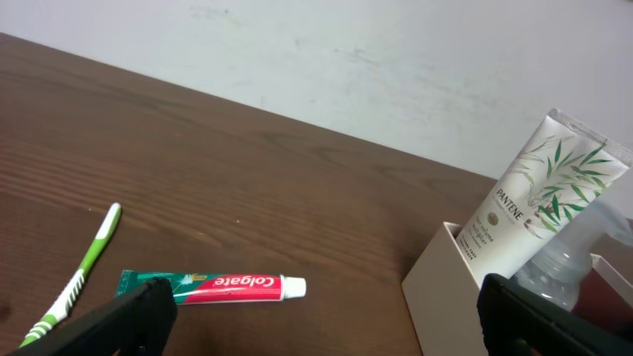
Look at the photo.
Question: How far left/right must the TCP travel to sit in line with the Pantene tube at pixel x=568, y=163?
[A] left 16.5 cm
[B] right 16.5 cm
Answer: B

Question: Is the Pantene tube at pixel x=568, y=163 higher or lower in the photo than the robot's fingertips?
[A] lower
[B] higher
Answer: B

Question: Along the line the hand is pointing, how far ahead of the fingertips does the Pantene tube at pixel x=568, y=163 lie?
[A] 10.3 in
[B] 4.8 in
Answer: B

